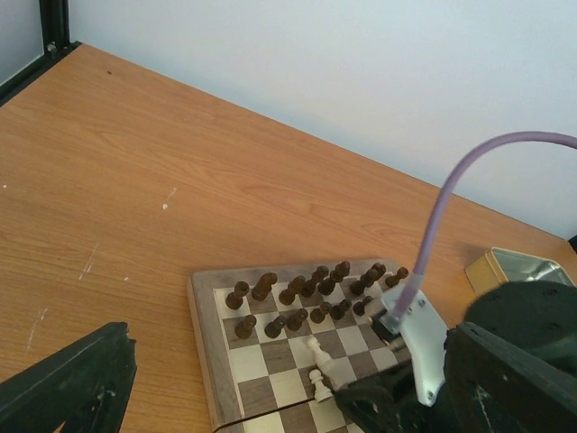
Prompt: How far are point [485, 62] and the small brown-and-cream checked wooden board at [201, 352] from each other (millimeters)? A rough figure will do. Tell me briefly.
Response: Just about 616 mm.

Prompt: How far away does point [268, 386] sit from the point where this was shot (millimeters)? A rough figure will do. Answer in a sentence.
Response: Point [268, 386] sits about 314 mm away.

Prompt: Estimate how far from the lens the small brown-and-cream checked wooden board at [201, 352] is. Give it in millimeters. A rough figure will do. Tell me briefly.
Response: Estimated at 321 mm.

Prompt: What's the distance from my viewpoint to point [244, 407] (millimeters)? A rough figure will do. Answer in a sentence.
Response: The camera is 295 mm from point [244, 407].

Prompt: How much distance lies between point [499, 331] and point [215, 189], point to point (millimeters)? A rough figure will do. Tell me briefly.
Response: Straight line: 377 mm.

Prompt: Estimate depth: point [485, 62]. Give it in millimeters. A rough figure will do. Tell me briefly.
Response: Somewhere near 580 mm.

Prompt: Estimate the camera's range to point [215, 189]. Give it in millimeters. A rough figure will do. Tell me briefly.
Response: Somewhere near 479 mm.

